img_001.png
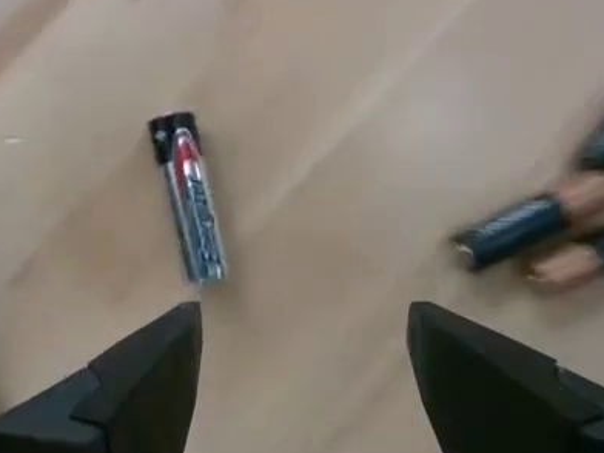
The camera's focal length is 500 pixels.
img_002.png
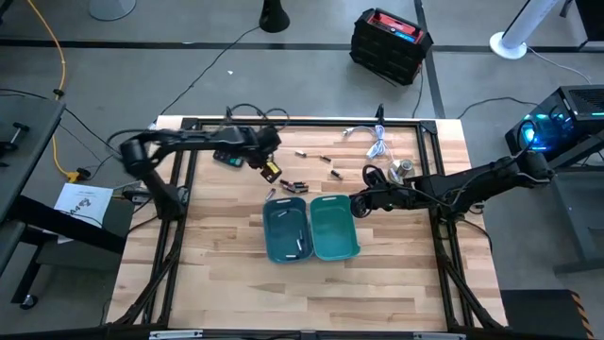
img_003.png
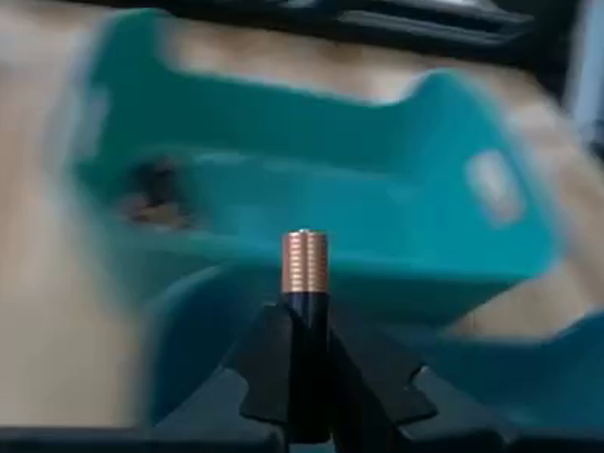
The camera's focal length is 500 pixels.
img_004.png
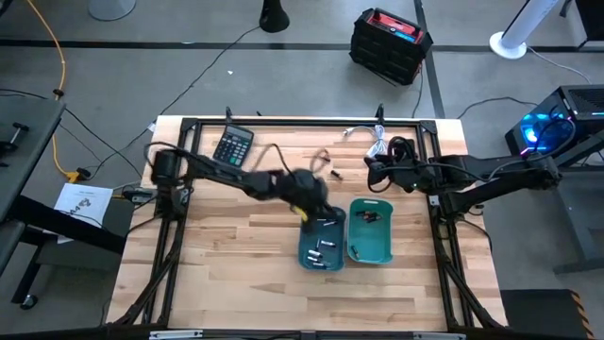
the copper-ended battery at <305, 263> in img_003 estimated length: 1.3 centimetres
